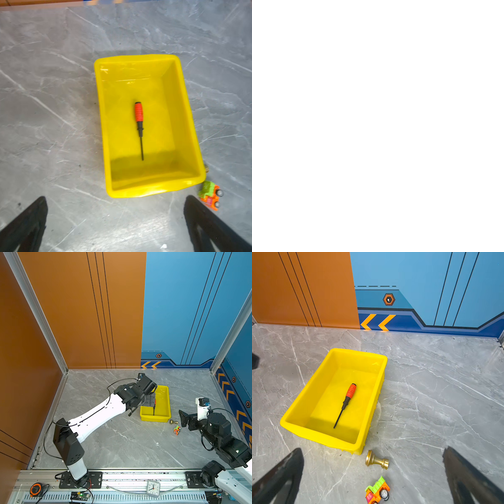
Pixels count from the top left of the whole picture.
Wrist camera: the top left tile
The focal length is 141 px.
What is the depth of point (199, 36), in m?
0.418
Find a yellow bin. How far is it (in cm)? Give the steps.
Pixel: (147, 192)
Edges: (144, 54), (157, 194)
Size in the image = √((157 - 144)² + (194 - 54)²) = 141 px
Real size ≈ 25.5 cm
Depth = focal length · real size / size in the image = 141 · 25.5 / 141 = 25.5 cm
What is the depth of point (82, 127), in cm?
32.4
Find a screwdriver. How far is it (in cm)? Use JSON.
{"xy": [139, 121], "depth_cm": 32.7}
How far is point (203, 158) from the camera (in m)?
0.339
